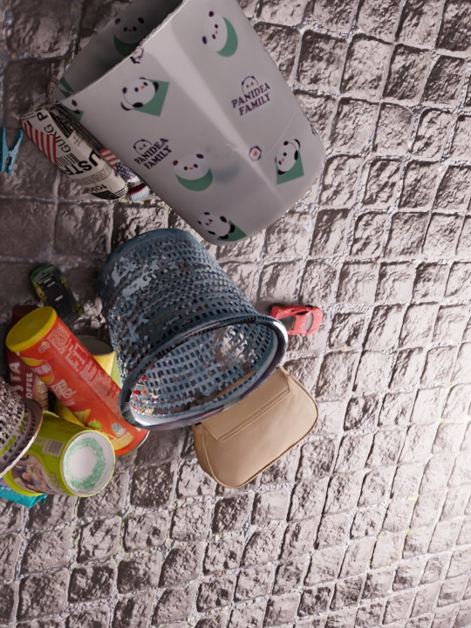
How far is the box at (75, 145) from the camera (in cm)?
97.8
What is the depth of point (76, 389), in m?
0.974
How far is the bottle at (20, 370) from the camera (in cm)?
104.9
